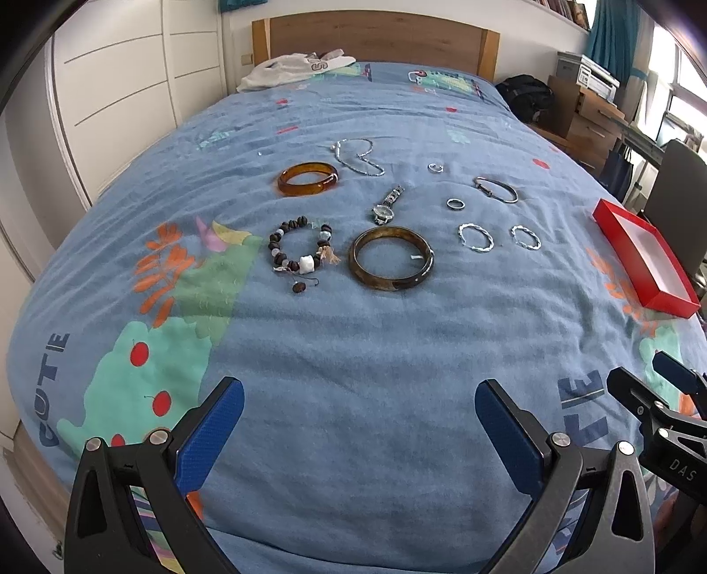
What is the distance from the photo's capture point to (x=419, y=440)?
0.150 m

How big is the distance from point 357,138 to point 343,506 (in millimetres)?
499

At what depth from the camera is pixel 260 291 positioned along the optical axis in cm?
21.6

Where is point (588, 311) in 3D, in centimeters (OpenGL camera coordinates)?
(23.3, -1.0, -20.4)

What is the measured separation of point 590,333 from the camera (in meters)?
0.193

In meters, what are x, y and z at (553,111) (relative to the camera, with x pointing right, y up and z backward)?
(1.321, 1.286, -1.145)

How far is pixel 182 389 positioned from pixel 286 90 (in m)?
1.141

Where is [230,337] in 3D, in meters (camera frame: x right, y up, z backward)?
(-0.098, -0.027, -0.190)

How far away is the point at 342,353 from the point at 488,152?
500 mm

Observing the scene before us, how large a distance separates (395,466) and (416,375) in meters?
0.063

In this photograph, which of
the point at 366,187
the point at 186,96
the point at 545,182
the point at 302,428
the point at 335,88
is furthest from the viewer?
the point at 186,96

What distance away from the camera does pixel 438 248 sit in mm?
251

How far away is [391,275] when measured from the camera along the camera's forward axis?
0.231 metres

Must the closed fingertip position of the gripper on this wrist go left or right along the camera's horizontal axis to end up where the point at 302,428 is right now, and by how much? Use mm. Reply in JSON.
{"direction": "left", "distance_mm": 36}

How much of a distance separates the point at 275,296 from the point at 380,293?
85 millimetres

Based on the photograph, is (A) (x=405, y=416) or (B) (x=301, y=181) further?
(B) (x=301, y=181)

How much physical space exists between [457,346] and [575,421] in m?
0.122

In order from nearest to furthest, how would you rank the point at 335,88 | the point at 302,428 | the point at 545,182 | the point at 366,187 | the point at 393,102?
the point at 302,428
the point at 366,187
the point at 545,182
the point at 393,102
the point at 335,88

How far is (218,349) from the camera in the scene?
0.602ft

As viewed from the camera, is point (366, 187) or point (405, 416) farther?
point (366, 187)

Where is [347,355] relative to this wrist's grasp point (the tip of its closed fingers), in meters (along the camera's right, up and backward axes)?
(-0.008, -0.003, -0.053)

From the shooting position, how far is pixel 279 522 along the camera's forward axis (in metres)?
0.120

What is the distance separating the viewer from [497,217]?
0.930 ft

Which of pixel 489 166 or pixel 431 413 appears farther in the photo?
pixel 489 166

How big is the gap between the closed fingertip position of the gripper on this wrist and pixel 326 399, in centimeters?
5.0

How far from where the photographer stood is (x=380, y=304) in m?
0.212

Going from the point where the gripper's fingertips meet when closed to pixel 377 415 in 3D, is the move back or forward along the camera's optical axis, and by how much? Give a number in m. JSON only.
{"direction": "forward", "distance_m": 0.030}
